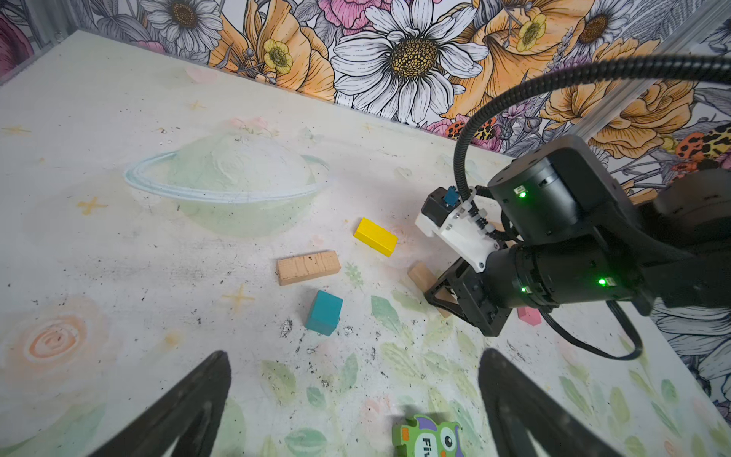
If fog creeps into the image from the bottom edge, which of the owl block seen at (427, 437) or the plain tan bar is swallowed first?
the owl block
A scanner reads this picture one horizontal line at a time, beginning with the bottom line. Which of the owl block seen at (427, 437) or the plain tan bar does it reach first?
the owl block
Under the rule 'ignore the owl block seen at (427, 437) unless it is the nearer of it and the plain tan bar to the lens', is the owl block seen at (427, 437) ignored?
no
